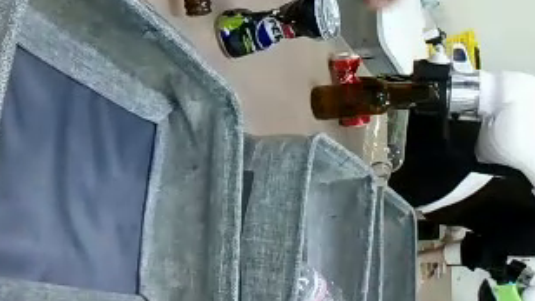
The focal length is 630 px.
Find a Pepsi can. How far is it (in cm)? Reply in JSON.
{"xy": [277, 28], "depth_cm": 67.2}
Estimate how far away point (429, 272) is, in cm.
252.5
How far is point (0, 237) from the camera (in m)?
0.382
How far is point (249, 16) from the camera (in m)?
0.678
